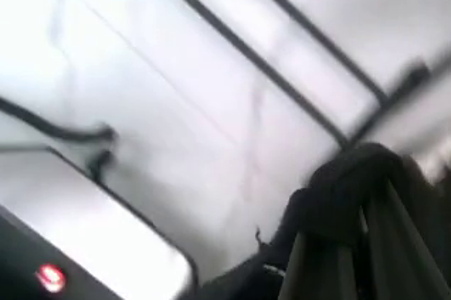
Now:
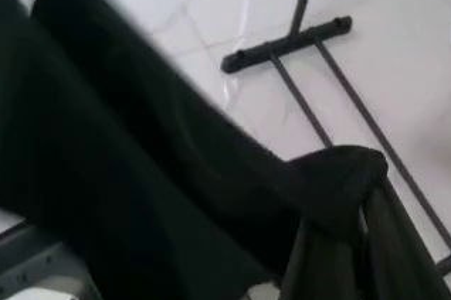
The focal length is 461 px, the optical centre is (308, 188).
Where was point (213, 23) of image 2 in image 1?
out of view
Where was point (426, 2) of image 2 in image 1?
out of view
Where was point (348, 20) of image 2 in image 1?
out of view
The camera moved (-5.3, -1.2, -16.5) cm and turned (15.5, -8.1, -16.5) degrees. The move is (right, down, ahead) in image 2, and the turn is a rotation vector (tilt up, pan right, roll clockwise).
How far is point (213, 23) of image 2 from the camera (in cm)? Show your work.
Same point in image 1: out of view, so can't triangulate
Estimated depth ≈ 124.4 cm
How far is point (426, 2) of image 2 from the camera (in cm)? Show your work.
Same point in image 1: out of view, so can't triangulate
Estimated depth ≈ 145.8 cm
